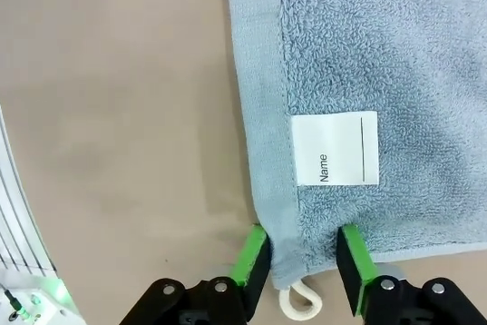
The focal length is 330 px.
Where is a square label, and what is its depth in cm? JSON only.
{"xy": [335, 148], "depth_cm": 13.4}
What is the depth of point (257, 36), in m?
0.115
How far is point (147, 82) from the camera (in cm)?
12.0
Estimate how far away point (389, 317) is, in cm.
8.7
